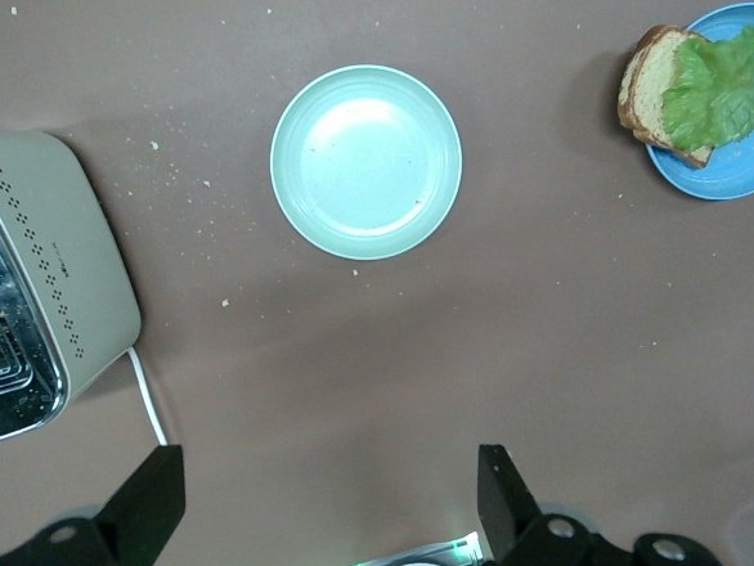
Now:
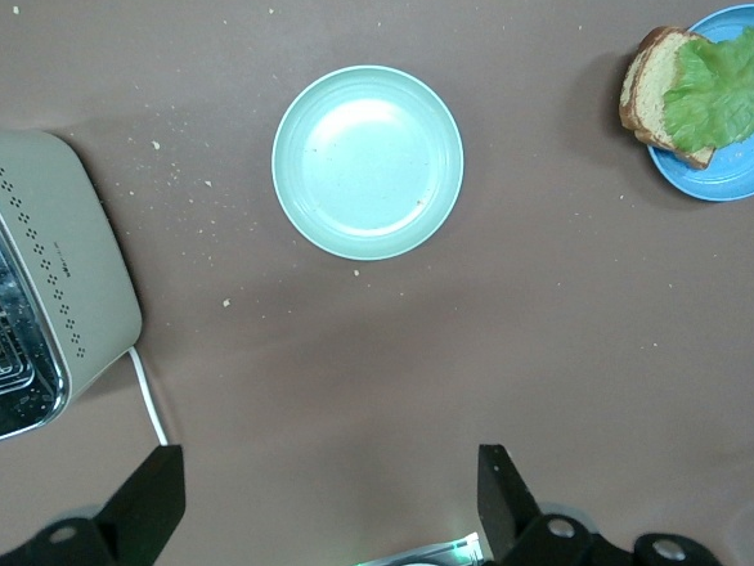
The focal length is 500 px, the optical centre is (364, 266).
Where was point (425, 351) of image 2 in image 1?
[424, 351]
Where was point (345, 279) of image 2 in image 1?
[344, 279]
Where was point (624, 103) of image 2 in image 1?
[622, 102]
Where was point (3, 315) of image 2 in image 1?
[1, 316]
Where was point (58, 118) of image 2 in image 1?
[56, 119]
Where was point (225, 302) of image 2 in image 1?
[224, 302]
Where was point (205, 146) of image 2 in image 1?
[203, 146]
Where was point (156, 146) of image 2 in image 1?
[154, 146]
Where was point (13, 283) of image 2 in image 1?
[11, 284]
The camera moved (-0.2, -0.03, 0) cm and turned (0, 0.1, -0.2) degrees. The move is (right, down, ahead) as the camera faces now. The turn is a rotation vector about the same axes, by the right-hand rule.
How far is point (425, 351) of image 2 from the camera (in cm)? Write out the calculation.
Same point in image 1: (424, 351)
Lens distortion: small
Without the rotation = (424, 351) rotated by (0, -0.1, 0.2) degrees = (423, 351)
Shift in x = 423 - 425 = -2 px, too small to triangulate
Depth: about 59.1 cm
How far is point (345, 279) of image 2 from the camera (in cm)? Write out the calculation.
Same point in image 1: (344, 279)
Lens distortion: small
Without the rotation = (344, 279) rotated by (0, -0.1, 0.2) degrees = (343, 279)
Shift in x = 343 - 345 = -2 px, too small to triangulate
Depth: about 56.6 cm
